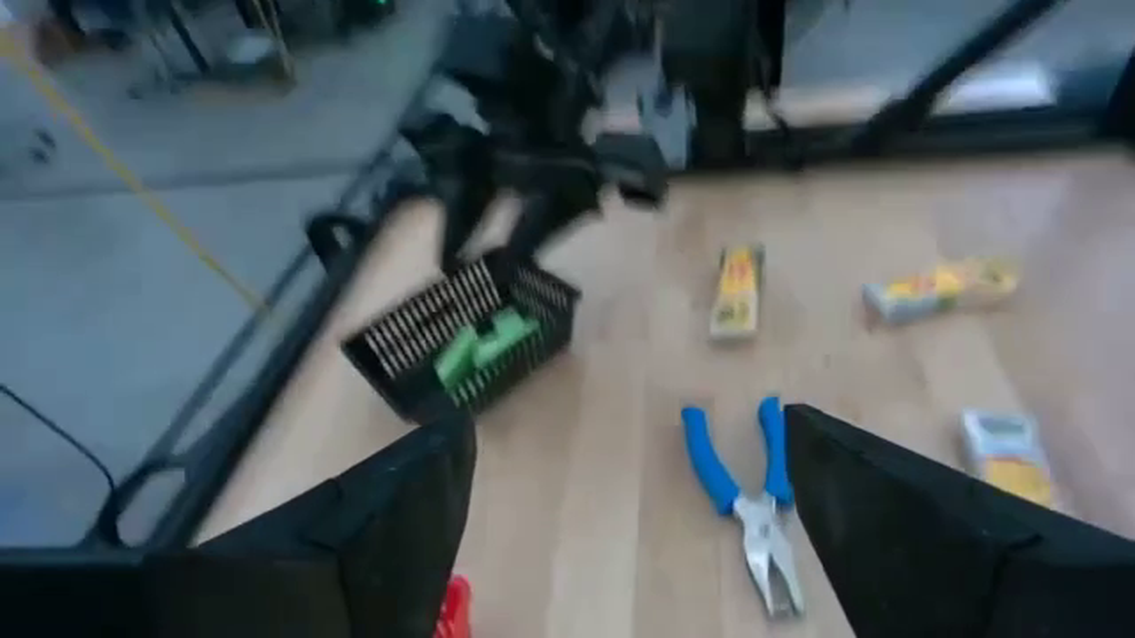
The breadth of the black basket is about six inches.
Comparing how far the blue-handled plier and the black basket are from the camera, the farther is the black basket.
